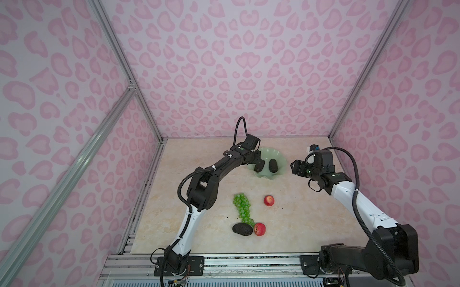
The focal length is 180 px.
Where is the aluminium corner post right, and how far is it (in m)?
(366, 71), 0.891 m
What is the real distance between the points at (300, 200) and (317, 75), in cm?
66.6
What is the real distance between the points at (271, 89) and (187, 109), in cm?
51.4
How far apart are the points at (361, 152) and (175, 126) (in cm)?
113.2
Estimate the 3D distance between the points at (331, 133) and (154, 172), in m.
1.182
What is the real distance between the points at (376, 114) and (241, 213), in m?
0.828
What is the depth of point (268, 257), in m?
0.778
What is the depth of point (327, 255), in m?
0.660
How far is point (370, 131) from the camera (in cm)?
92.5
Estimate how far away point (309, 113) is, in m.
1.123
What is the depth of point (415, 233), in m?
0.412
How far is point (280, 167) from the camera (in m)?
1.037
